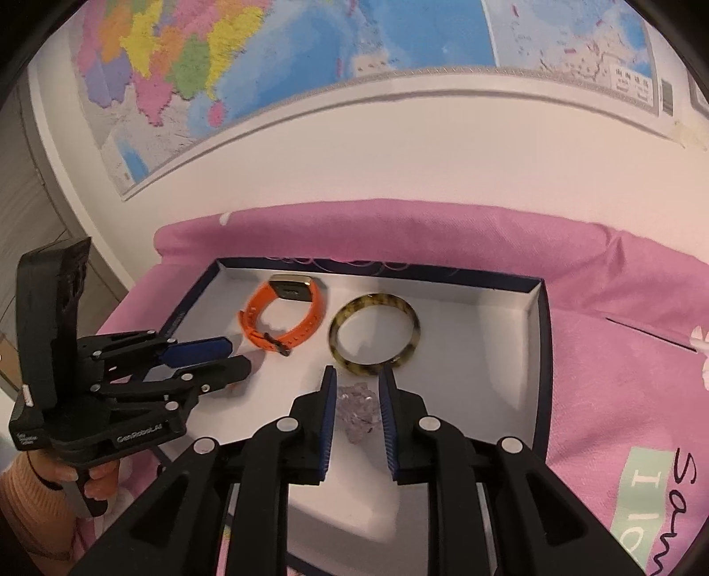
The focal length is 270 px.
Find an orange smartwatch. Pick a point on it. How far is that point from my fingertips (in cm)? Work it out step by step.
Where the fingertips would meet: pixel (358, 381), depth: about 12.9 cm
Orange smartwatch: pixel (289, 286), depth: about 21.0 cm
Ahead = object depth - fingertip depth = 21.0 - 12.9 = 8.1 cm
Right of the fingertips: about -5.4 cm
Down from the fingertips: about -5.2 cm
Distance = sqrt(ahead^2 + right^2 + down^2) = sqrt(8.1^2 + (-5.4)^2 + (-5.2)^2) = 11.0 cm
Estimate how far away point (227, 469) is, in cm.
6.3
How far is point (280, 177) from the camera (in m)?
0.262
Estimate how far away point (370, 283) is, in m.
0.197
